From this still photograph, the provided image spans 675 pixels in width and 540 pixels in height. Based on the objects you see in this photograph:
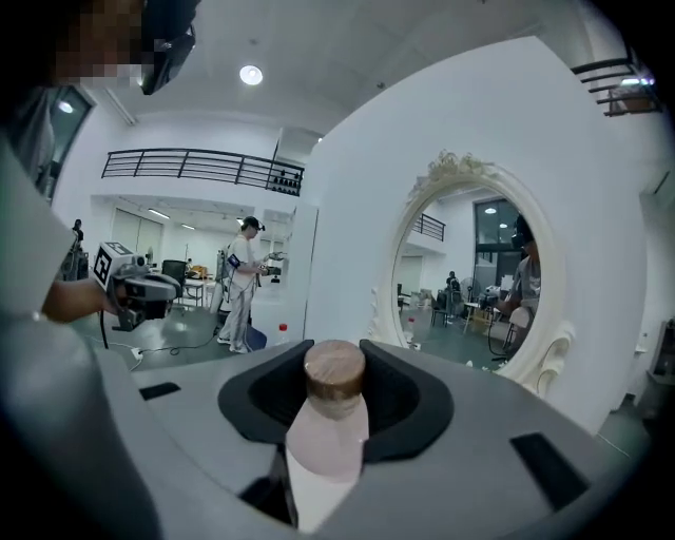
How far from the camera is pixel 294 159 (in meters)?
4.50

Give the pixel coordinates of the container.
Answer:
(328, 422)

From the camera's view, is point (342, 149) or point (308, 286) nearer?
point (342, 149)

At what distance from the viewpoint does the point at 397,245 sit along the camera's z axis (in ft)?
1.88

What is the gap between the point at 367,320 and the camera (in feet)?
2.23

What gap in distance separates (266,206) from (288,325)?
2837mm

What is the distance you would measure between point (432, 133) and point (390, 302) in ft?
2.12

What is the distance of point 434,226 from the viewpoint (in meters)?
4.99

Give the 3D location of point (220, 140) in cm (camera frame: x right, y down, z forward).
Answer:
(-311.9, -334.5, 302.3)

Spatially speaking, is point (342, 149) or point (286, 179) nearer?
point (342, 149)

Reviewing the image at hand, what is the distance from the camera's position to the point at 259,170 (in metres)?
3.38

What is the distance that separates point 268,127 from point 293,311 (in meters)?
5.04

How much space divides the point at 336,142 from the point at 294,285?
1.63 metres

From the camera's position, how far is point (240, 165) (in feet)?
10.41

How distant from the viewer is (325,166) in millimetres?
1779

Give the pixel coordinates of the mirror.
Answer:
(474, 274)

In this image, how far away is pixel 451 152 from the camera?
1.091 ft

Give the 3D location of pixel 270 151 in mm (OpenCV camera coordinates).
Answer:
(-1818, -3096, 3576)

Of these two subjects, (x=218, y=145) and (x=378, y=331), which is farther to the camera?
(x=218, y=145)
